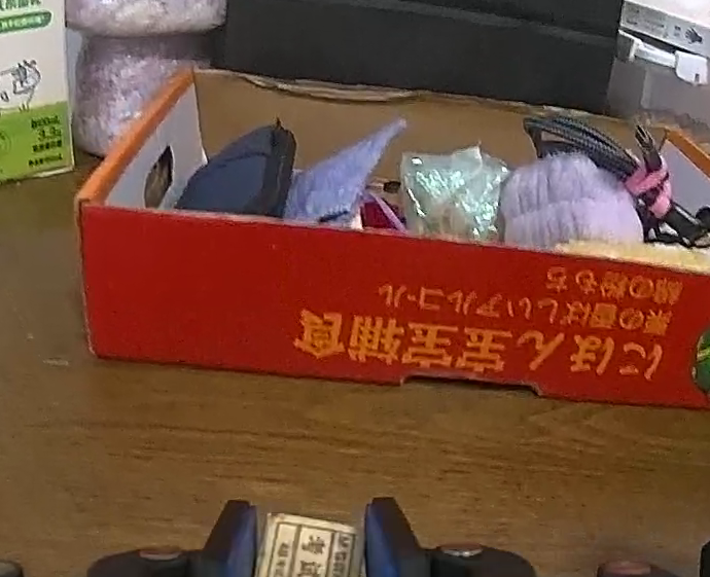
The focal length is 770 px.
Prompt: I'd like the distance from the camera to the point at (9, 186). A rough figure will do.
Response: 47 cm

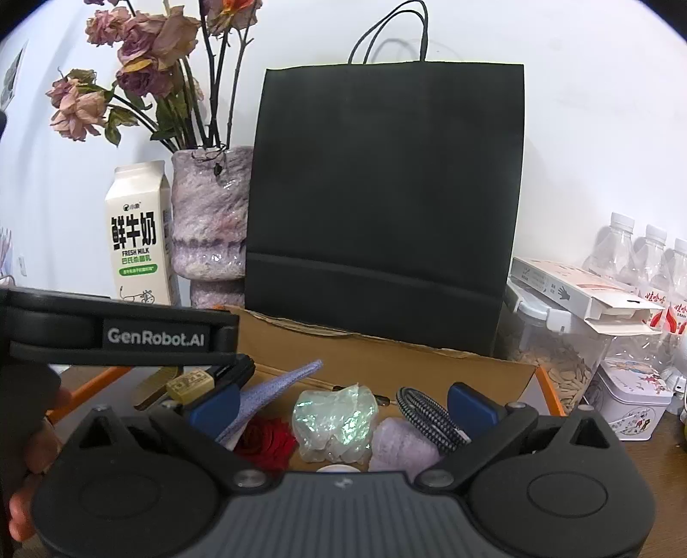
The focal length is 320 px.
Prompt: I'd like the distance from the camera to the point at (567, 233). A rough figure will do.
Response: 31 cm

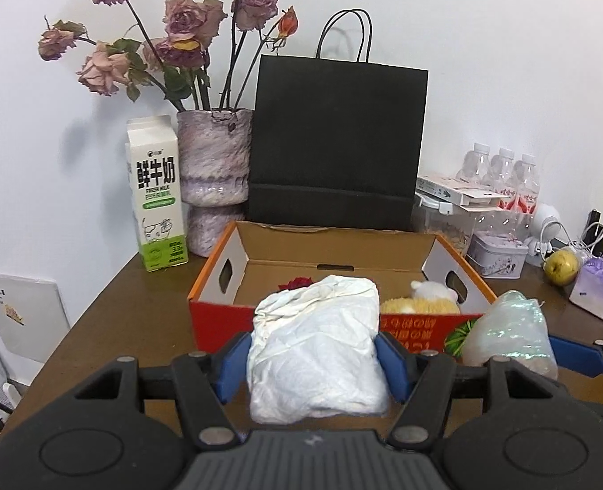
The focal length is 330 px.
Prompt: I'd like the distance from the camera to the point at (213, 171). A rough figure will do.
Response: 47 cm

